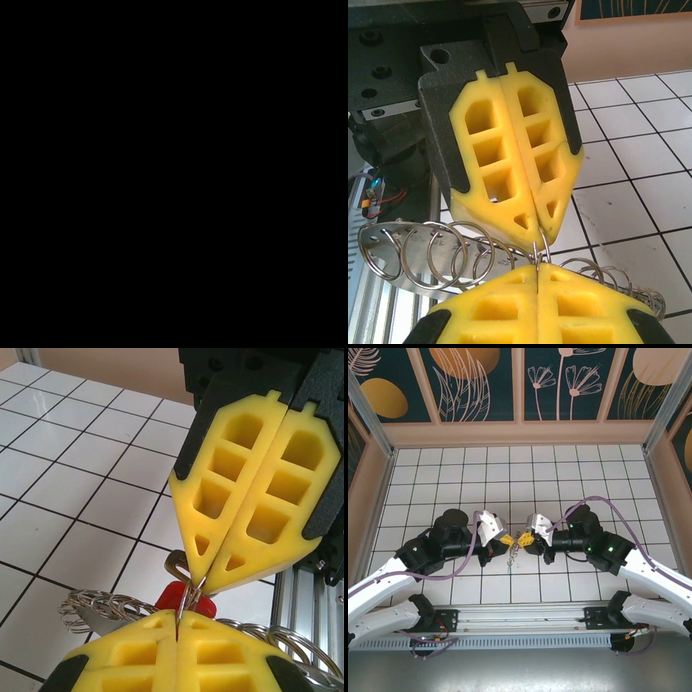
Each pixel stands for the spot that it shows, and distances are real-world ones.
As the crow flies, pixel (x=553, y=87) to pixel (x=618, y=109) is 518 mm.
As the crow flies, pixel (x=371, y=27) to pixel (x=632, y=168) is 444 mm.
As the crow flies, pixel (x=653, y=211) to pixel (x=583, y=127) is 213 mm.
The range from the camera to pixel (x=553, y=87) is 106 mm.
